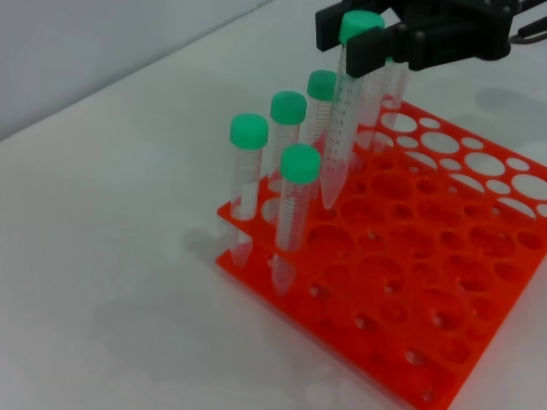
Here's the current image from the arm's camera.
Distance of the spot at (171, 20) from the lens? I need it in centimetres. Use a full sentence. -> The distance between the camera and the spot at (171, 20) comes out to 56.7 cm.
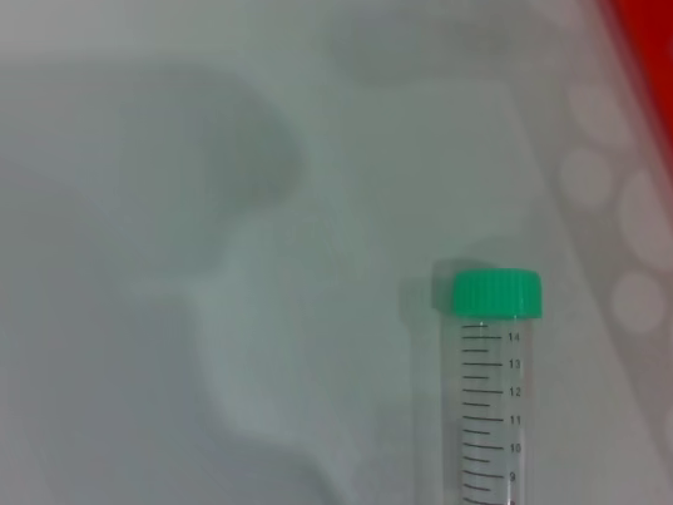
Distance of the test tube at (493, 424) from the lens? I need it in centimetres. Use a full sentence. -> The distance between the camera and the test tube at (493, 424) comes out to 17.5 cm.
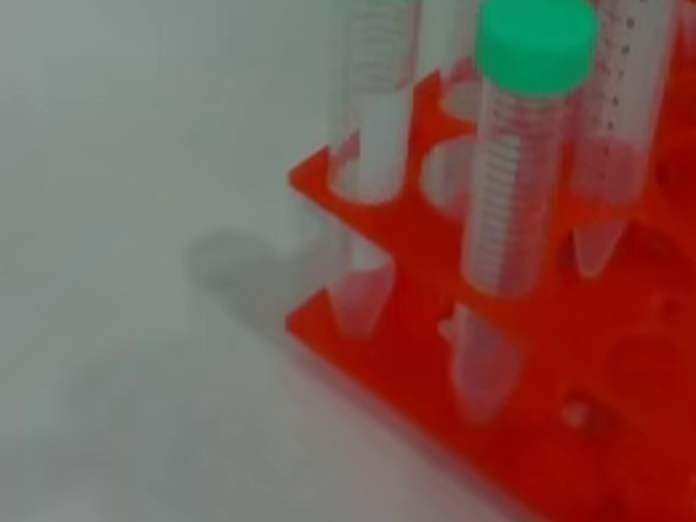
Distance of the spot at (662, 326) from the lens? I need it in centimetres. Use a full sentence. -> The distance between the camera and the spot at (662, 326) comes out to 32.1 cm.
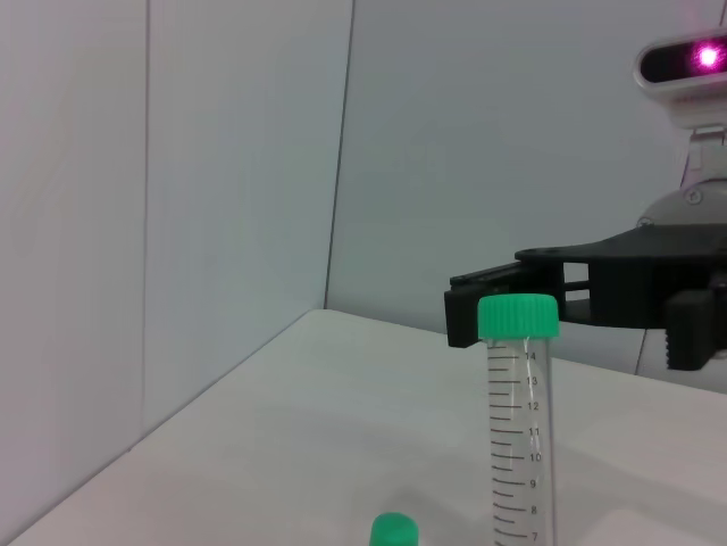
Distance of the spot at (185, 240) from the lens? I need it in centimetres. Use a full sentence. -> The distance between the camera and the spot at (185, 240) comes out to 54.9 cm.
